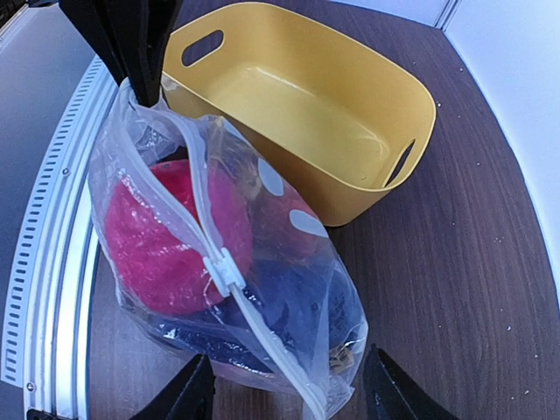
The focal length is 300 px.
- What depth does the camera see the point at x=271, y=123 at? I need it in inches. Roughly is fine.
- 16 in
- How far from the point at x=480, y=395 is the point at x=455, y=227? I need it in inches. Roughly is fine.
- 9 in
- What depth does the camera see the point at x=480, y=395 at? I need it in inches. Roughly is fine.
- 11 in
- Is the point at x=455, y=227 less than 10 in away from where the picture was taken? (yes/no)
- no
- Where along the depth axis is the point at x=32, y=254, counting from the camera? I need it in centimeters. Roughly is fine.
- 27 cm
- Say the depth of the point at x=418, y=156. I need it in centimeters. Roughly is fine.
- 26 cm
